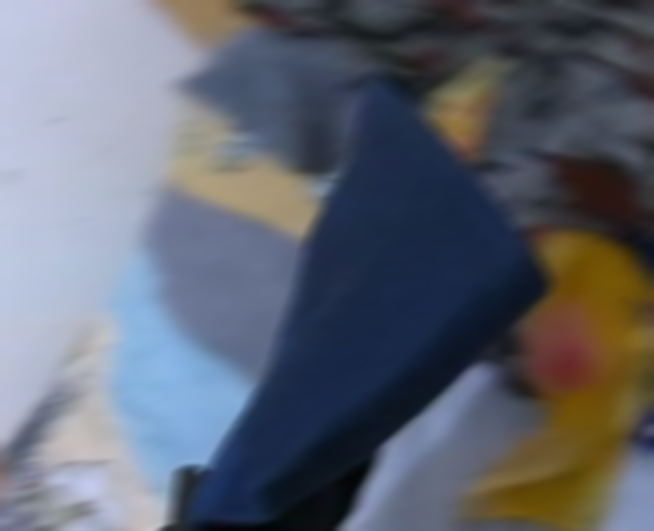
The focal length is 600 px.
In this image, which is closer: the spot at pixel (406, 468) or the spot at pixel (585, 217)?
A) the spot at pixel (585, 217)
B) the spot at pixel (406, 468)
A

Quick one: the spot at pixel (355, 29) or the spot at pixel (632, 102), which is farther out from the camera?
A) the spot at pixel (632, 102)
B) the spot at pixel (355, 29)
B

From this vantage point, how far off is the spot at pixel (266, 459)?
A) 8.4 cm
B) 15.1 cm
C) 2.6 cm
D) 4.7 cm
A

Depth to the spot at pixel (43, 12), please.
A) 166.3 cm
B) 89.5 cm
B

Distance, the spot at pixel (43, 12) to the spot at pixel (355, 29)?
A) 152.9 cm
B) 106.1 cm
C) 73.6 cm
C

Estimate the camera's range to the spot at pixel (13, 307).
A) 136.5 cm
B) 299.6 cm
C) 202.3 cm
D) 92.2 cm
D

